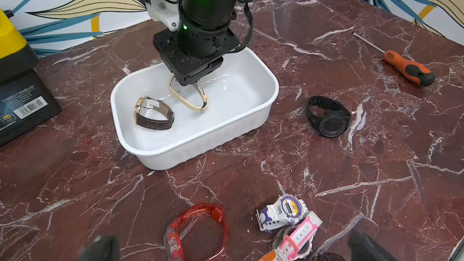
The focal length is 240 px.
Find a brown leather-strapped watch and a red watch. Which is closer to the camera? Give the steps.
Brown leather-strapped watch: at (146, 102), depth ≈ 40.8 cm
Red watch: at (203, 209), depth ≈ 30.9 cm
Depths: 30.9 < 40.8
Closer: red watch
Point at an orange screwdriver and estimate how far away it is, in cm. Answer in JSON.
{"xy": [412, 70], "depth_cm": 45.3}
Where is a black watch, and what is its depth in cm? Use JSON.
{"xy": [331, 124], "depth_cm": 37.3}
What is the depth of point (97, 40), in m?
0.575
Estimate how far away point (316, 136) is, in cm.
39.2
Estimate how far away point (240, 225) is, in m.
0.307
